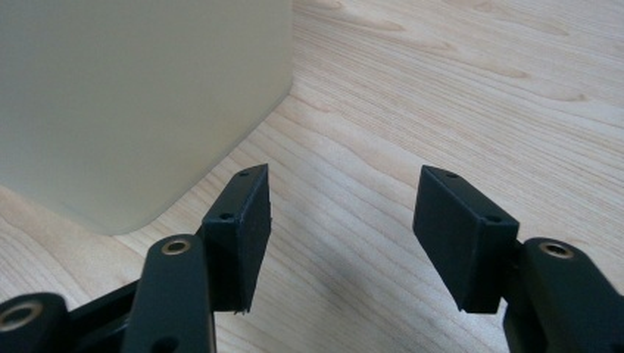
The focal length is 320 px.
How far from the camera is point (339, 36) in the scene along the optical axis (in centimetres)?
21.9

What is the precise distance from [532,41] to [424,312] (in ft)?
0.653

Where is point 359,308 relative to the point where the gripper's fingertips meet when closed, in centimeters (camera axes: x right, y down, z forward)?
(1.1, 4.6, 1.6)

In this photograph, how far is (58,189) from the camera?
0.088 m

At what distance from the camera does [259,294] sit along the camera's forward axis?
131 millimetres

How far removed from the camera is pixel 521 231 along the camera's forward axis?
144 mm

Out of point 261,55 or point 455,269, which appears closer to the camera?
point 455,269

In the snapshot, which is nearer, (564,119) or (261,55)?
(261,55)

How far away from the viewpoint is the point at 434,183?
0.291ft

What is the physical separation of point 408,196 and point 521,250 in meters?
0.086

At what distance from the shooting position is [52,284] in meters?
0.134

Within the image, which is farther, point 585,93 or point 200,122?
point 585,93

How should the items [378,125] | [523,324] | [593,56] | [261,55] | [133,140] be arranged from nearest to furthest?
[523,324]
[133,140]
[261,55]
[378,125]
[593,56]

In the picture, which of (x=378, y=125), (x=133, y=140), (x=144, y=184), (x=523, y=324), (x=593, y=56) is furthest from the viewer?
(x=593, y=56)

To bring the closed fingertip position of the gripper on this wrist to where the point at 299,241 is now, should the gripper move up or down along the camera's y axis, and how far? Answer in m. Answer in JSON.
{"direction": "down", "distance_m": 0.023}

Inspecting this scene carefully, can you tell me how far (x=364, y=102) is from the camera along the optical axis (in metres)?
0.186

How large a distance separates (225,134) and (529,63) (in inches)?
7.63

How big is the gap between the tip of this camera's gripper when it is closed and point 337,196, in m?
0.042

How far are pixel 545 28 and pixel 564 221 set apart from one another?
0.152 m

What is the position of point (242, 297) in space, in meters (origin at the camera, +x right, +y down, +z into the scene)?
(-0.016, 0.028, 0.073)

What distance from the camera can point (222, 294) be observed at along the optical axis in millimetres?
73

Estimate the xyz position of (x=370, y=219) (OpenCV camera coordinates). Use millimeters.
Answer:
(27, 20, 148)

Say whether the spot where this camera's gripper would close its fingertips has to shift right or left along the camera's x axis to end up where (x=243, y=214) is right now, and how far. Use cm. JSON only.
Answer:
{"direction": "left", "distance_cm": 2.4}

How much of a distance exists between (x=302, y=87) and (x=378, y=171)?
7.2cm

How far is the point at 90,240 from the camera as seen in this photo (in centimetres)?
14.4

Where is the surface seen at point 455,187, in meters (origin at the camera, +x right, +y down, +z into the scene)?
(0.037, 0.003, 0.083)

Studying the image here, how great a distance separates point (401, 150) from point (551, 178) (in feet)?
0.246
